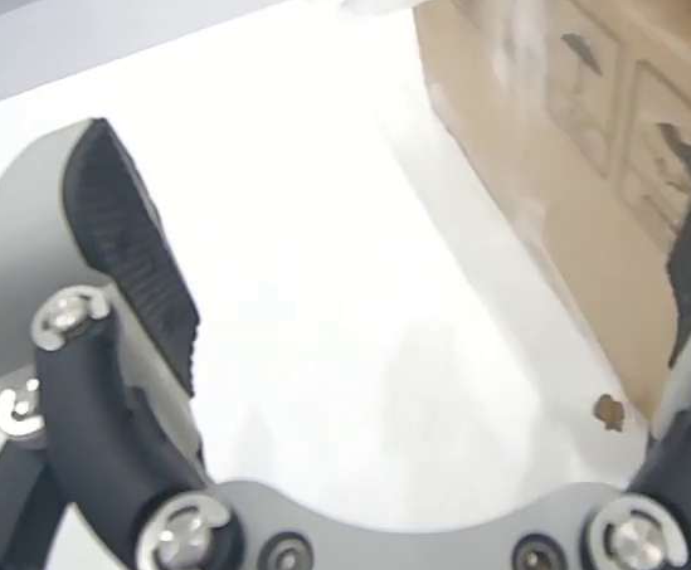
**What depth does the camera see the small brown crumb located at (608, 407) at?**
Close to 9.1 inches.

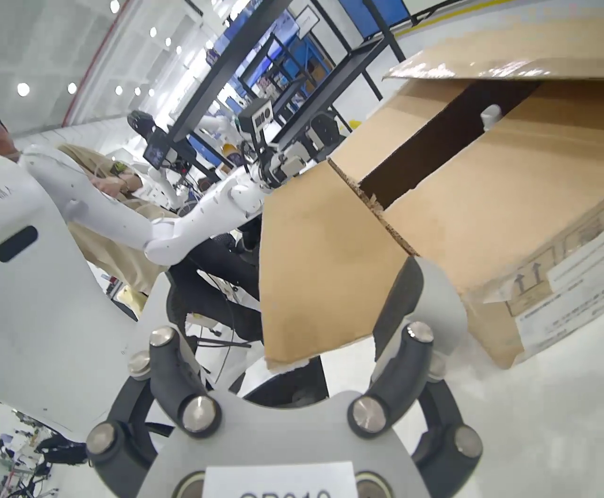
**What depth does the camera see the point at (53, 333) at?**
Close to 11.8 inches.

